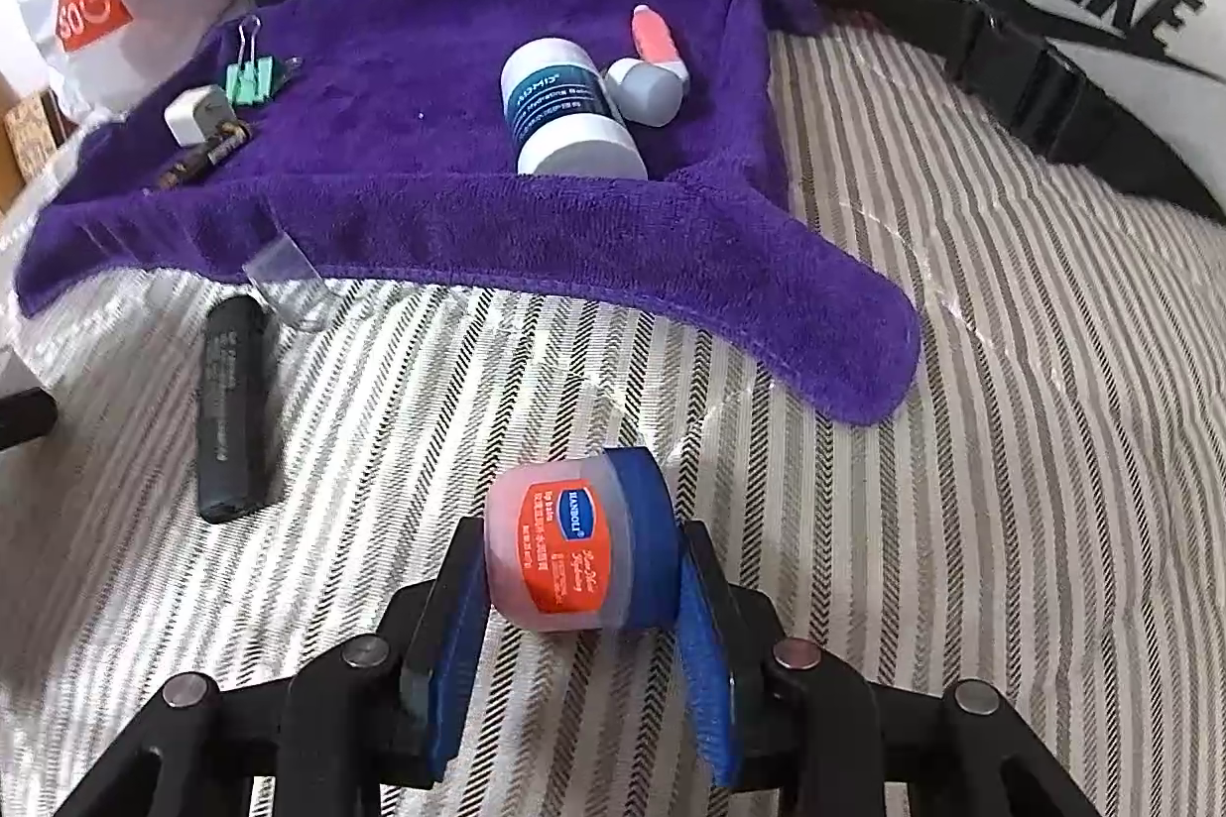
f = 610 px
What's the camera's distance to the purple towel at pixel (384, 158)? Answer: 22.3 cm
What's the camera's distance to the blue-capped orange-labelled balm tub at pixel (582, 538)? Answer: 10.7 cm
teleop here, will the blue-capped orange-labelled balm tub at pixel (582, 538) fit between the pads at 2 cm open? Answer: no
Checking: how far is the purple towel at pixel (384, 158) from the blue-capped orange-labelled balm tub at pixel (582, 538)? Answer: 18.3 cm
